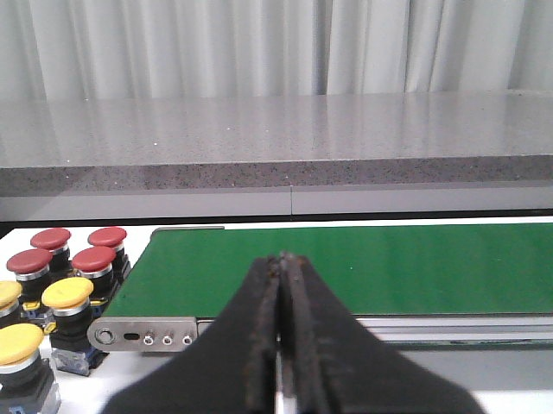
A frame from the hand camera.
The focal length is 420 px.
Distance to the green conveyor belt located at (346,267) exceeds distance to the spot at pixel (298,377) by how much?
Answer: 30.0 centimeters
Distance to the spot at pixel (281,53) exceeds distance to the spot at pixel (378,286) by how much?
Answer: 74.4 centimeters
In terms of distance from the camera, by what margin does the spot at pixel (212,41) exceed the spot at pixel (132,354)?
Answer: 69.4 centimeters
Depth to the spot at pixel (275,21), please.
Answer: 106.2 centimeters
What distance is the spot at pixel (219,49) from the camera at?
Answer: 108.6 centimeters
